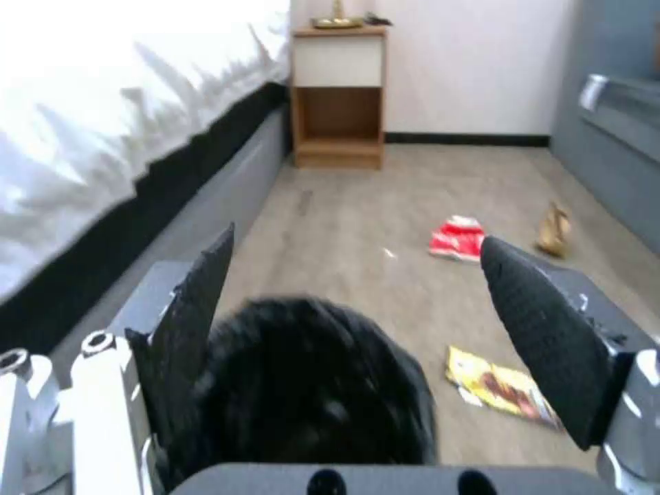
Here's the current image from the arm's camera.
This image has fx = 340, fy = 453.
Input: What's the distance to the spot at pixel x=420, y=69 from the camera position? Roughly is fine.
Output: 165 centimeters
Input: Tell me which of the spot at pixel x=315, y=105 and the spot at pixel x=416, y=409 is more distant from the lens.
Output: the spot at pixel x=315, y=105
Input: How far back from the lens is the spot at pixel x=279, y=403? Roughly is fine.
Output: 42 centimeters
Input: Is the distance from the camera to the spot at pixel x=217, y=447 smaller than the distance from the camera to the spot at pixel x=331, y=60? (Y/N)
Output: Y
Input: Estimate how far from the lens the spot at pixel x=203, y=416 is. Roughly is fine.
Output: 35 centimeters
